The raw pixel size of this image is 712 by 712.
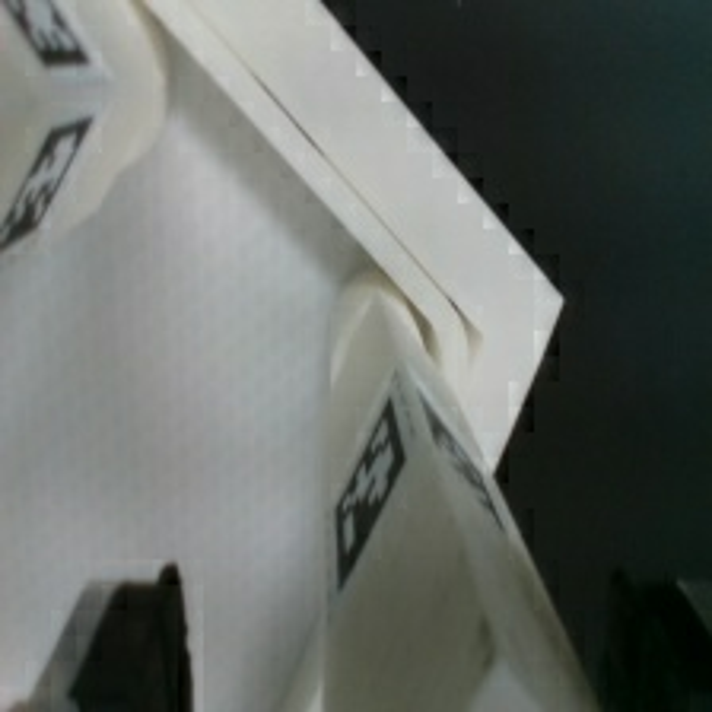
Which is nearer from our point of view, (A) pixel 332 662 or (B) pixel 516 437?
(A) pixel 332 662

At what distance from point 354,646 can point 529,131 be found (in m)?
0.15

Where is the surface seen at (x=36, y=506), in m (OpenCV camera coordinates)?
(-0.125, 0.034, 0.193)

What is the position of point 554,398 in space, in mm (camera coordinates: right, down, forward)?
(82, 12, 213)

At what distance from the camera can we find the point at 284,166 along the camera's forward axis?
18.0 cm

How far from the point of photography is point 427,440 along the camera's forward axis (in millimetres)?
91

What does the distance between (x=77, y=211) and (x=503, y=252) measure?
0.417 ft

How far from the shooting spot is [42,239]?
117 millimetres

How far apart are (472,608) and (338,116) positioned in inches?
4.40

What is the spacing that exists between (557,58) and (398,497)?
0.14 meters

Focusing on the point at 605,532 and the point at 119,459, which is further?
the point at 605,532

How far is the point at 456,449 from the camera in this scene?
103 millimetres

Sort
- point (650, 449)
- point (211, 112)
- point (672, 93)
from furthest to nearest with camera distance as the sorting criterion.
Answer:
point (650, 449) → point (672, 93) → point (211, 112)

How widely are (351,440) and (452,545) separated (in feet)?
0.19

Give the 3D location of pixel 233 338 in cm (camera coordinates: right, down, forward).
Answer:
(-4.8, -0.3, 18.9)

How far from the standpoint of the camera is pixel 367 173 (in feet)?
0.52

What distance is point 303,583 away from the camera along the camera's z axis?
0.21 metres

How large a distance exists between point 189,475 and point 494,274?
0.12 meters

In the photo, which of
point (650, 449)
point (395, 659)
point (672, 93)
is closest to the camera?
point (395, 659)

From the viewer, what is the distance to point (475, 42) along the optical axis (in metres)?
0.18

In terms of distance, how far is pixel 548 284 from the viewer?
17.2 cm

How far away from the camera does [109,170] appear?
0.462 ft

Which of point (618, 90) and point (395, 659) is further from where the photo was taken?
point (618, 90)
